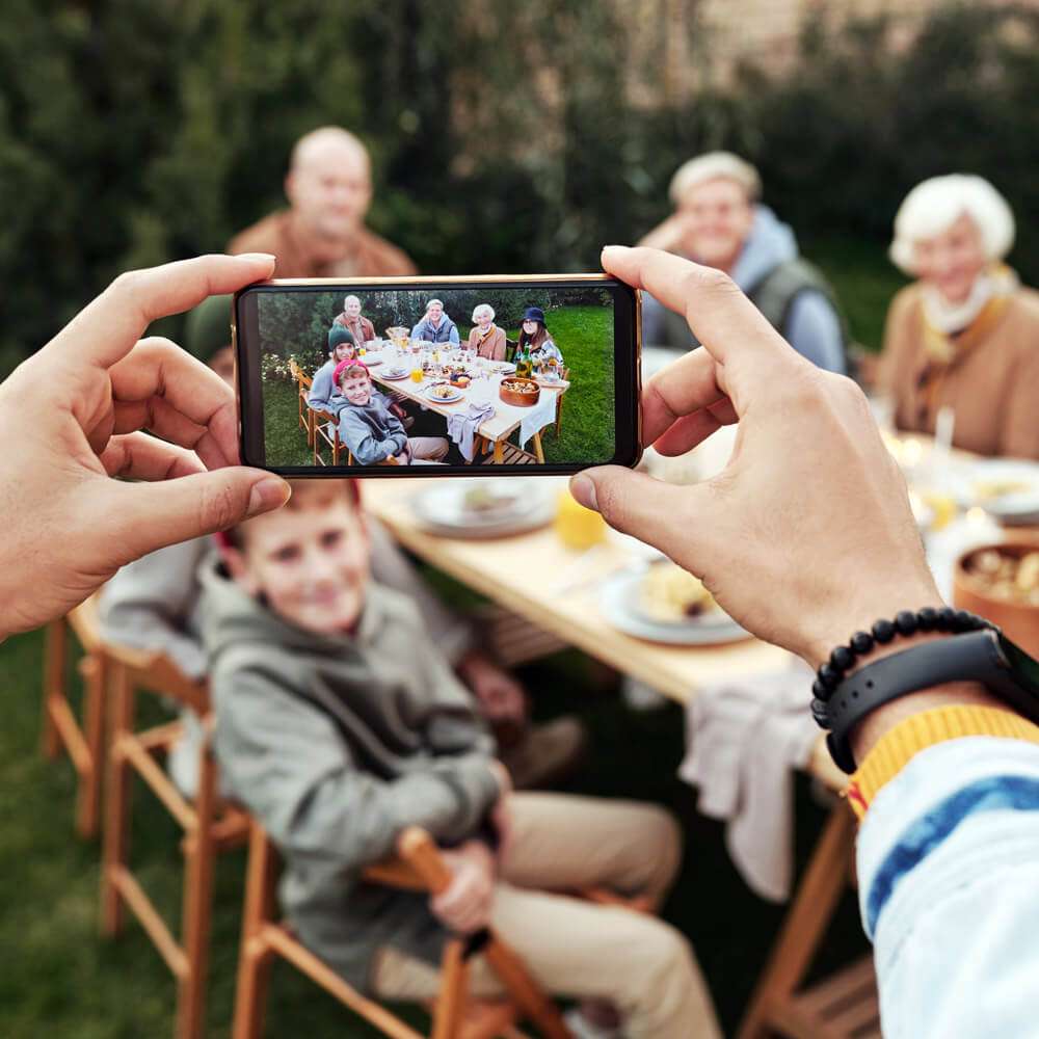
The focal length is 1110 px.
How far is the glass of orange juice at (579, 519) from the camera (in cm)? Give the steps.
Endpoints: (557, 504), (604, 540)
Physical size ≈ 13.2 cm
Size in pixels = sqrt((604 - 557)^2 + (540 - 504)^2) = 59 px
Distance from the camera = focal length * physical size / size in pixels = 1110 * 13.2 / 59 = 248.3 cm
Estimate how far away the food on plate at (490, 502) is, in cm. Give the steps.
Endpoints: (464, 493), (516, 502)
Physical size ≈ 12.7 cm
Size in pixels = sqrt((516 - 464)^2 + (502 - 493)^2) = 53 px
Distance from the camera = focal length * physical size / size in pixels = 1110 * 12.7 / 53 = 266.0 cm
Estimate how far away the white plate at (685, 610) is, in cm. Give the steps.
Endpoints: (603, 591), (750, 635)
Physical size ≈ 27.3 cm
Size in pixels = sqrt((750 - 603)^2 + (635 - 591)^2) = 153 px
Distance from the camera = focal length * physical size / size in pixels = 1110 * 27.3 / 153 = 198.1 cm
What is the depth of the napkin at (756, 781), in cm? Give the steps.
Endpoints: (794, 659), (751, 889)
Physical size ≈ 38.3 cm
Size in pixels = sqrt((794 - 751)^2 + (889 - 659)^2) = 234 px
Distance from the camera = focal length * physical size / size in pixels = 1110 * 38.3 / 234 = 181.7 cm
